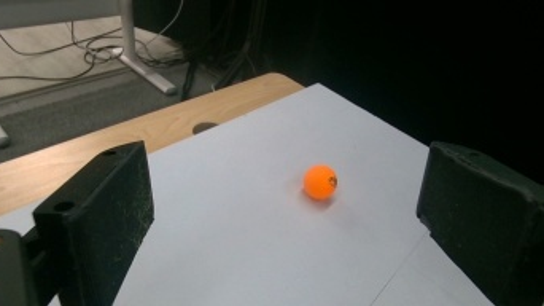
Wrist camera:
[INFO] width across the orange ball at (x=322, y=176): 4 centimeters
